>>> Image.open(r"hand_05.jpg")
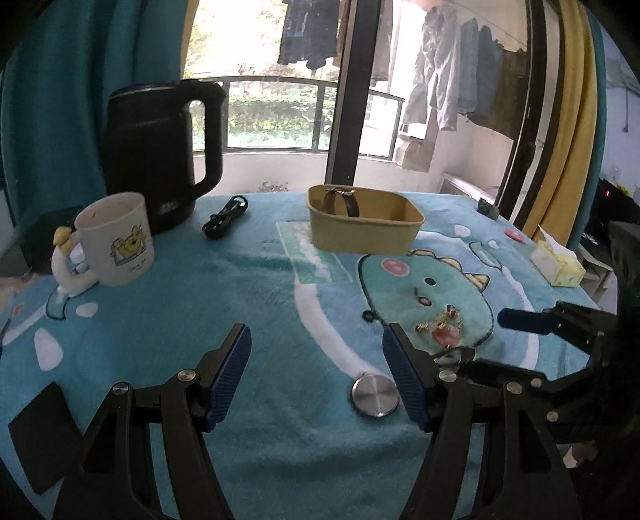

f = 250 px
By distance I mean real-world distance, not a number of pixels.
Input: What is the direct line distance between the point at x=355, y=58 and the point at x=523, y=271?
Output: roughly 574 mm
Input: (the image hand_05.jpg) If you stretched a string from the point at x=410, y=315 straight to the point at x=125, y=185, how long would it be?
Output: Best guess: 387 mm.
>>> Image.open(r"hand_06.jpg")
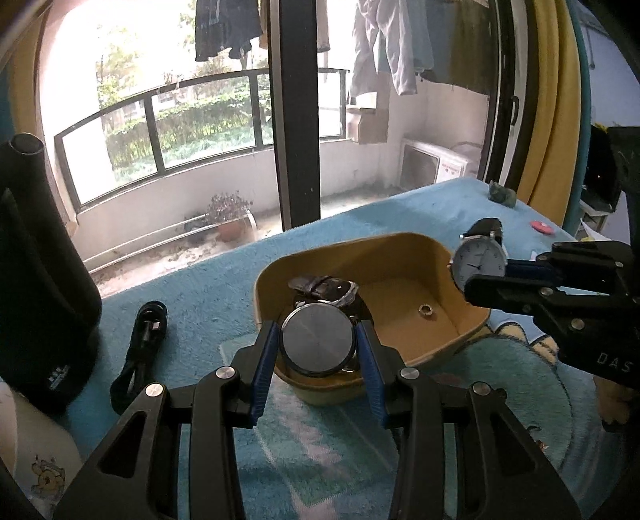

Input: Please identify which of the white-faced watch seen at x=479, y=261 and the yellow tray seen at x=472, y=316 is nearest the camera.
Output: Going with the white-faced watch.
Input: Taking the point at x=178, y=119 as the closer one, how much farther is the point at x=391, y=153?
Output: 821 mm.
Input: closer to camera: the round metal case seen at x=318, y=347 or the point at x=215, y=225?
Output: The round metal case seen at x=318, y=347.
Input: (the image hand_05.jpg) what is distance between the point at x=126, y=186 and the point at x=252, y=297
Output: That's roughly 235 mm.
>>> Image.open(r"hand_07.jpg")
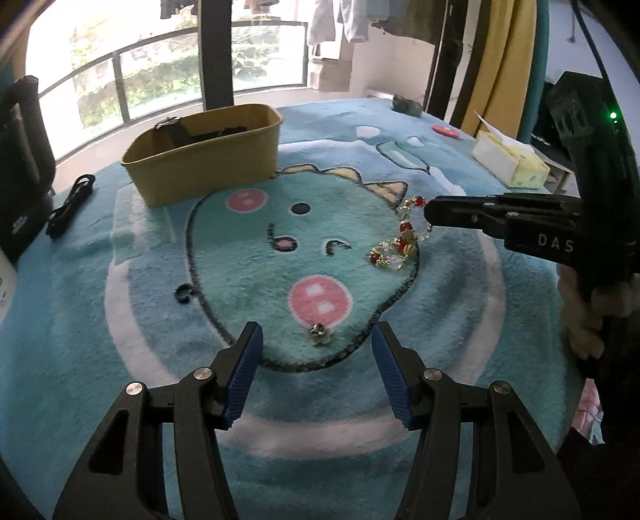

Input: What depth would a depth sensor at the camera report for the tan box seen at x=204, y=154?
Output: 176 mm from the camera.
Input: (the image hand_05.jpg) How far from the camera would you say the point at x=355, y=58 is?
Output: The depth is 426 mm.
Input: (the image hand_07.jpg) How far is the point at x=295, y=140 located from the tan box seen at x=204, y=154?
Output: Best guess: 145 mm.
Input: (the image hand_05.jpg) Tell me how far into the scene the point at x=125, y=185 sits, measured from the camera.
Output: 245 mm, roughly.
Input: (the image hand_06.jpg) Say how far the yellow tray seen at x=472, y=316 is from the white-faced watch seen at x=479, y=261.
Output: Straight line: 65 mm.
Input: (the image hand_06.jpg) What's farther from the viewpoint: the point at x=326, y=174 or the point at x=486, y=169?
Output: The point at x=326, y=174, it's more distant.
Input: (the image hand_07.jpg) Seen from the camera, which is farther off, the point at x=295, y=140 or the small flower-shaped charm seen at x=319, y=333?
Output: I'd go with the point at x=295, y=140.
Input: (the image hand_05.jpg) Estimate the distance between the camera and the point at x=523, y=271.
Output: 327 mm or so.
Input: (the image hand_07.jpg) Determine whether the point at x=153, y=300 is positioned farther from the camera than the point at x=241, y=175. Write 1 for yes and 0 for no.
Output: 0
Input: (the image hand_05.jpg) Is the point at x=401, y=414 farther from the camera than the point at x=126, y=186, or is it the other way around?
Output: The point at x=126, y=186.
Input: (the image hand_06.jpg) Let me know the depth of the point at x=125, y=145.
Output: Depth: 1126 mm.
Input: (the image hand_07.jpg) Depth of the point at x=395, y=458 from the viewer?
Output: The point at x=395, y=458 sits about 83 mm away.
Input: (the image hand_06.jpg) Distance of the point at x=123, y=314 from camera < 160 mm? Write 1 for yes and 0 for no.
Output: 0
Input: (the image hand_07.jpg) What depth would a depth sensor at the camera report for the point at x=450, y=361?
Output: Approximately 117 mm.
